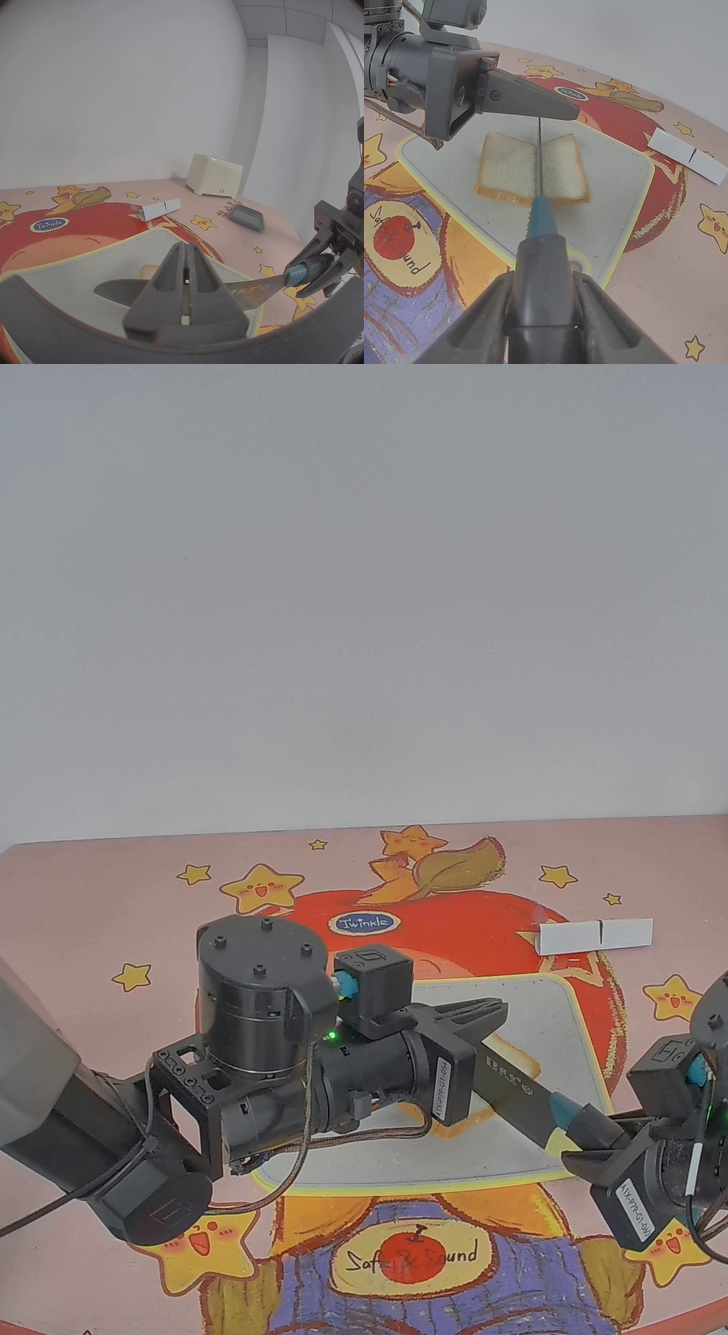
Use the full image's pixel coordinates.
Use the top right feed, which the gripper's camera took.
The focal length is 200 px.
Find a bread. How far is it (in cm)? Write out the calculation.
Pixel: (508, 168)
Edge pixels: (479, 169), (584, 171)
Apparent size = sqrt((584 - 479)^2 + (171 - 169)^2) = 105 px
Real size: about 9.9 cm
Distance = focal length * real size / apparent size = 200 * 9.9 / 105 = 18.9 cm
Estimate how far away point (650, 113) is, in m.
0.33
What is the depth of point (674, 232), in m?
0.17
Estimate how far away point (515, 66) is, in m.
0.40
